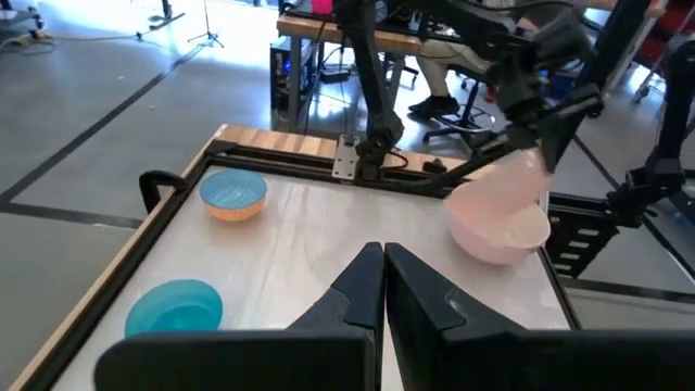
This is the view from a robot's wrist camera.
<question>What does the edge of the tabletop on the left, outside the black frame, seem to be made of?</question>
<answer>It seems to be made of wood.</answer>
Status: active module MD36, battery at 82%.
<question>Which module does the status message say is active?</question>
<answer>The active module is MD36.</answer>
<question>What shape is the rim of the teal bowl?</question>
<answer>Round</answer>
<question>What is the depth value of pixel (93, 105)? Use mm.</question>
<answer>Around 2682 millimeters.</answer>
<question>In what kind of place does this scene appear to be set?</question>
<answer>It appears to be a robotics lab or workshop.</answer>
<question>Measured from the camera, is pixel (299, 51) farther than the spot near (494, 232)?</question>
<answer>Yes.</answer>
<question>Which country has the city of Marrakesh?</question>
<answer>Morocco</answer>
